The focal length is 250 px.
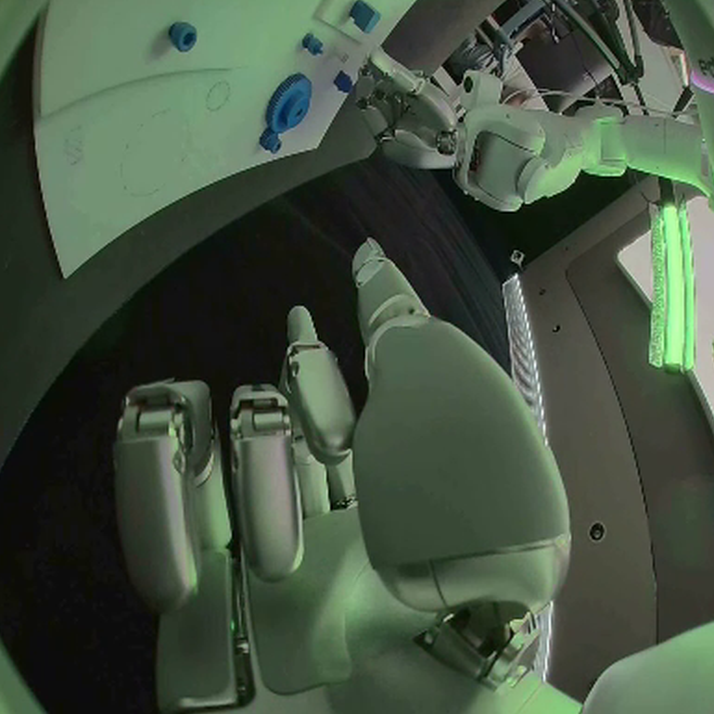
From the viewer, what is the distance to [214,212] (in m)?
0.277

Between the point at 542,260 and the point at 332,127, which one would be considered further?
the point at 542,260

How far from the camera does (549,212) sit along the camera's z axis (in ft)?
6.629

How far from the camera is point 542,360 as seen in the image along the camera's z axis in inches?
63.53

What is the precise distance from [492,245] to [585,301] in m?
1.127

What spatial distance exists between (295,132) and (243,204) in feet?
0.377

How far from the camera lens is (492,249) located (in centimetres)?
237.7

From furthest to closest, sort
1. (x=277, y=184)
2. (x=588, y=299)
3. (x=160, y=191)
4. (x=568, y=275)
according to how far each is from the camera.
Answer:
1. (x=568, y=275)
2. (x=588, y=299)
3. (x=277, y=184)
4. (x=160, y=191)

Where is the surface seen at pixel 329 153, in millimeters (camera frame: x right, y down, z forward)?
(-62, -346, 464)

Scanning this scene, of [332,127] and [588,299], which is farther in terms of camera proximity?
[588,299]

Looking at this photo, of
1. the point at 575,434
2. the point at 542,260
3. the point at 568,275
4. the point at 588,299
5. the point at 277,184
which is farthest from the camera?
the point at 542,260

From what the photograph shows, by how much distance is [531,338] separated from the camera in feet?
5.982

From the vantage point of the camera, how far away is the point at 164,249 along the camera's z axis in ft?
0.747

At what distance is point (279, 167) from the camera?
1.127ft

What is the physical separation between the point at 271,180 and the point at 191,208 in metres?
0.160

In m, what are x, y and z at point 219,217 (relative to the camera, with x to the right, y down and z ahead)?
(-0.190, -0.154, 0.297)

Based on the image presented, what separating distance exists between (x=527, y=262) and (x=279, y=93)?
2973 millimetres

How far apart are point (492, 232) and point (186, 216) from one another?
2.798 meters

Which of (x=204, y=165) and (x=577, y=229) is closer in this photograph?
(x=204, y=165)

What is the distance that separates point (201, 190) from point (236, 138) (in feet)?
0.202

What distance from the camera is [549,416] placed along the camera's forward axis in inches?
52.85

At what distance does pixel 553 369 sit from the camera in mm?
1485

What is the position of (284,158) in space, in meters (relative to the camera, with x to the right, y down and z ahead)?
(-0.115, -0.247, 0.336)
